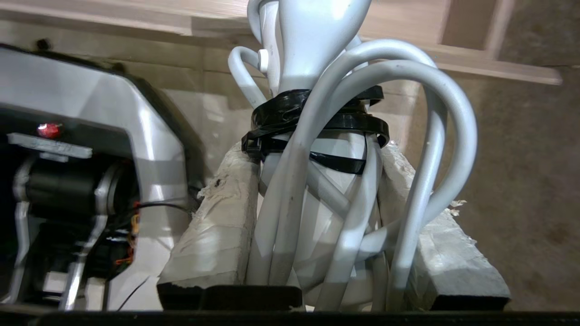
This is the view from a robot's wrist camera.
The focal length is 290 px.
Between the surface at (460,45) and the surface at (46,204), the distance is 82.1 cm.
For the surface at (418,106) versus the surface at (117,224), the deeper object is the surface at (418,106).
Between the surface at (460,45) and the surface at (46,204), the one lying at greater depth is the surface at (46,204).
Of the surface at (38,283) and the surface at (155,178), the one farther from the camera is the surface at (38,283).
The range from the camera to the surface at (514,214) is 48.0 cm.
